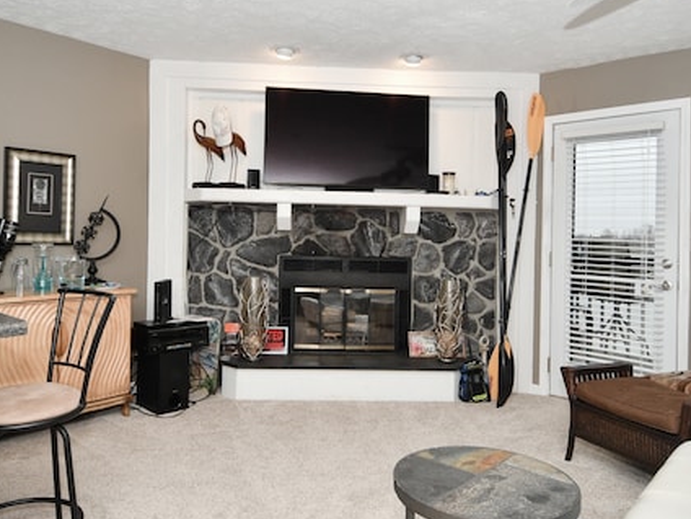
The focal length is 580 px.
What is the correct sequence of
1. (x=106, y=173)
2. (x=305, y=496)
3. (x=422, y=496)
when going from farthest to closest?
1. (x=106, y=173)
2. (x=305, y=496)
3. (x=422, y=496)

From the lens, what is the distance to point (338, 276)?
14.6 feet

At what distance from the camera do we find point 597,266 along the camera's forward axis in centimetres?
415

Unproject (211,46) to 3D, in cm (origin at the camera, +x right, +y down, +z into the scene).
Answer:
(-91, -144, 385)

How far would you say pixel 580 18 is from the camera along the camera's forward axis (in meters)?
3.29

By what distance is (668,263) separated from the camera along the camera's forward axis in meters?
3.85

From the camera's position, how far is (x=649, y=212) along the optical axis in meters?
3.95

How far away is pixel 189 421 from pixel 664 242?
327cm

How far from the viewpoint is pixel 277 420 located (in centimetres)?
359

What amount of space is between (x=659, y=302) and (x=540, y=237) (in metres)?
0.90

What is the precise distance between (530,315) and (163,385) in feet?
8.78

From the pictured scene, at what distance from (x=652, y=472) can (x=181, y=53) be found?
3.78m

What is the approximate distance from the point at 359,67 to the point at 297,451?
2.75 meters

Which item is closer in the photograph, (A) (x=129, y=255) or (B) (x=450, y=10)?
(B) (x=450, y=10)

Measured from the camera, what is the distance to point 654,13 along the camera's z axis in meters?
3.21

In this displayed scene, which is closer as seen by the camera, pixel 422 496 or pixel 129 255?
pixel 422 496

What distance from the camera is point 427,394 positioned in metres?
4.09

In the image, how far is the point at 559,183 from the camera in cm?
429

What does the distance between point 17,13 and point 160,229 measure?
1619 millimetres

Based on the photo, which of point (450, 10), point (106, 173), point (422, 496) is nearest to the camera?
point (422, 496)

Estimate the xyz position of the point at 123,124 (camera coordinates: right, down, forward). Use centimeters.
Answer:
(-157, -95, 401)

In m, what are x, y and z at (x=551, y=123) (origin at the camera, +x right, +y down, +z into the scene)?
(1.52, -1.00, 4.28)
